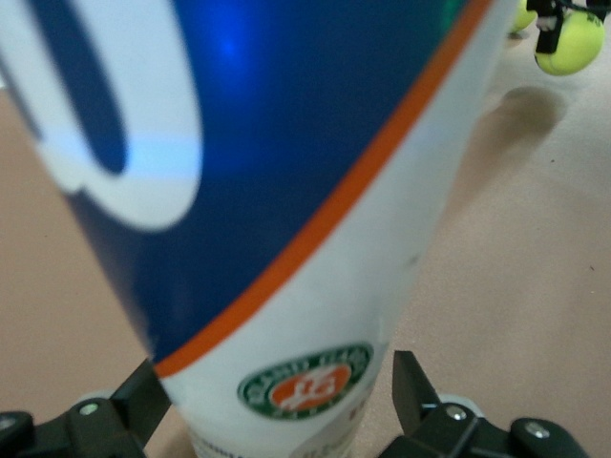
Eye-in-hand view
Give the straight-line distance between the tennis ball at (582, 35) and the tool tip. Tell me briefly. Measured from the fingertips, the tennis ball at (582, 35) is 44 cm away.
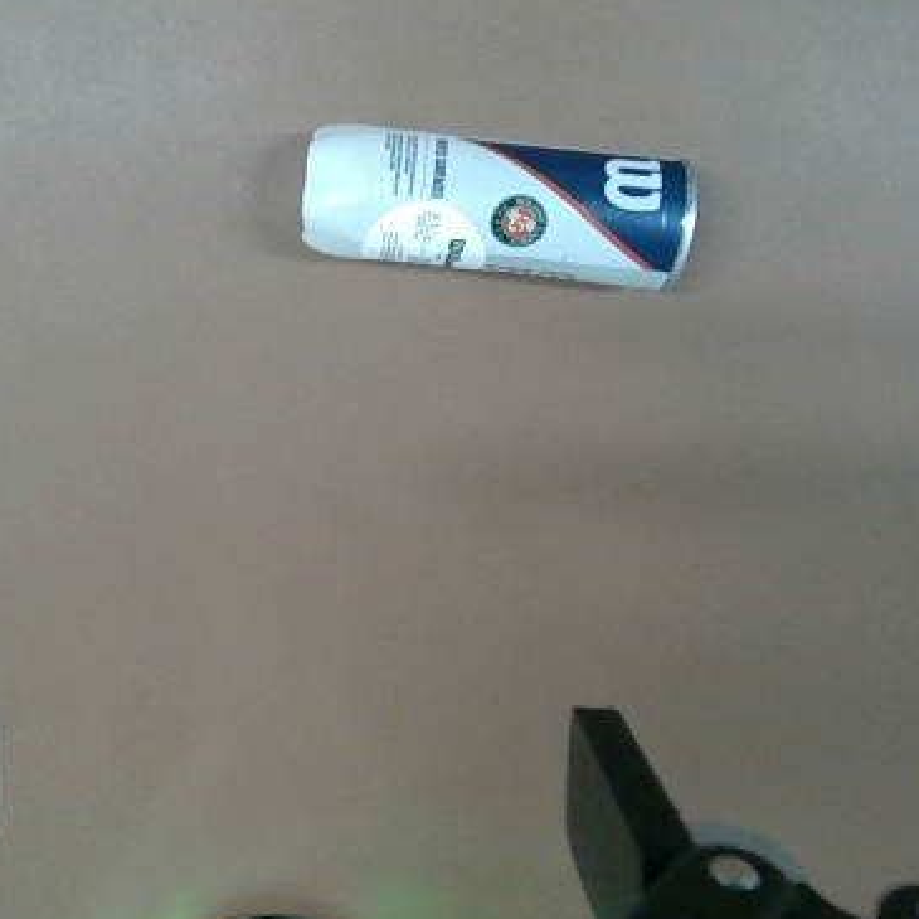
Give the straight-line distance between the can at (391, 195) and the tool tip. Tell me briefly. Measured from the fingertips, the can at (391, 195) is 40 cm away.
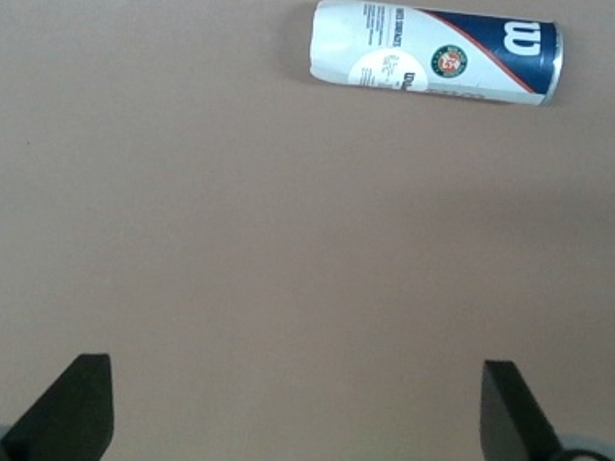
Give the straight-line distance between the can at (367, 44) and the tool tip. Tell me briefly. Measured from the fingertips, the can at (367, 44) is 40 cm away.
